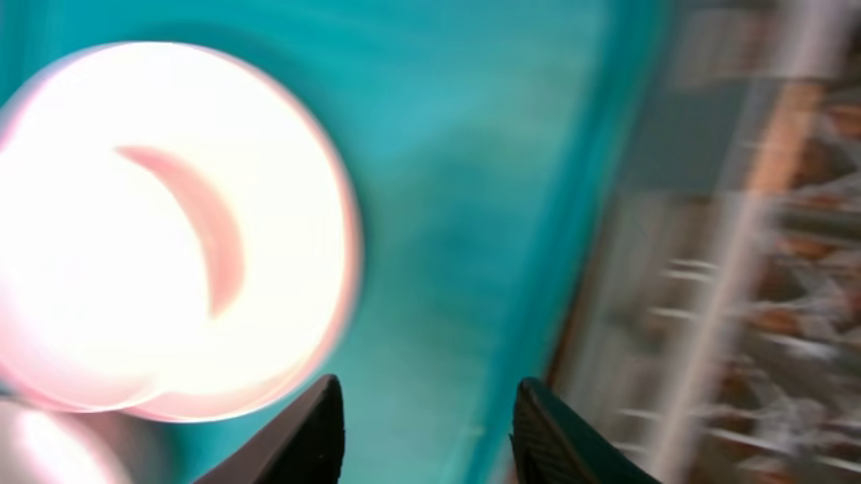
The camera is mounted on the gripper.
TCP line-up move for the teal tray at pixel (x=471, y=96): 2.0 centimeters to the right / 4.8 centimeters up
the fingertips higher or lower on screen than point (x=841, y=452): higher
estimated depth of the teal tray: 20.5 centimeters
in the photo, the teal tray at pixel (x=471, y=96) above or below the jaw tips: above
